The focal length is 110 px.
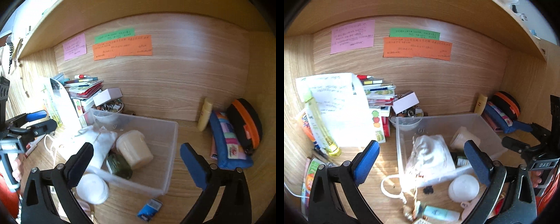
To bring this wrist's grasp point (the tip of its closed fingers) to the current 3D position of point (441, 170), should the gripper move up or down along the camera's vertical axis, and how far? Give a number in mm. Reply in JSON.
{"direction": "down", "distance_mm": 74}

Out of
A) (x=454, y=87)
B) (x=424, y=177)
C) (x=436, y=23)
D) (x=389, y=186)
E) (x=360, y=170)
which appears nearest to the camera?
(x=360, y=170)

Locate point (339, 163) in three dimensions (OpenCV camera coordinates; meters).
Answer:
(-0.216, 0.136, 0.189)

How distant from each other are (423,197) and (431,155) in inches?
3.95

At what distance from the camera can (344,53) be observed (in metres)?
0.213

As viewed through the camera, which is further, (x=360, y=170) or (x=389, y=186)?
(x=389, y=186)

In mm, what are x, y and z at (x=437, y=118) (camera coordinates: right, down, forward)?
(41, 18, 280)

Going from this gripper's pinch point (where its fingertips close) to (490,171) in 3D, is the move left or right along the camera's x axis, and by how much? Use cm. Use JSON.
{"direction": "right", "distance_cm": 4.9}

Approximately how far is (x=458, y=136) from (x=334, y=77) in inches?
11.04

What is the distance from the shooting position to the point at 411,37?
9.63 inches

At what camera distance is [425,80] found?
333 millimetres

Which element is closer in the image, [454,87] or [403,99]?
[403,99]

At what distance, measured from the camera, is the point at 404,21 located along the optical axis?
21.2 centimetres

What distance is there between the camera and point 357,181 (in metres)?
0.055

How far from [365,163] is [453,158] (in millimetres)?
206

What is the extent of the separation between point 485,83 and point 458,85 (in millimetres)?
149

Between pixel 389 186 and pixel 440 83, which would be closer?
pixel 389 186

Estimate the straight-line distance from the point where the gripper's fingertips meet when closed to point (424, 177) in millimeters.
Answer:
67

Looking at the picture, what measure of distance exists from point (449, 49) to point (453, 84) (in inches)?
5.07

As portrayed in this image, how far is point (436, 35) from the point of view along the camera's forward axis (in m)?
0.254

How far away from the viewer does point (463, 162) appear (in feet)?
0.683

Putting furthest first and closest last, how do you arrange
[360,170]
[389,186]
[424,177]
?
1. [389,186]
2. [424,177]
3. [360,170]

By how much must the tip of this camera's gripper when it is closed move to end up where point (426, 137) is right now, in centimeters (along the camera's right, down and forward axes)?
(1.1, 1.9, 8.9)

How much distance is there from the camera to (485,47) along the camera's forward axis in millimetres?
299

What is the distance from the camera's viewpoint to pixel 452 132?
32.8 centimetres

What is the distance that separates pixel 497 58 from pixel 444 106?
1.102ft

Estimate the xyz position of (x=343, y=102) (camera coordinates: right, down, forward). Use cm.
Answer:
(-12.5, -1.4, 13.6)
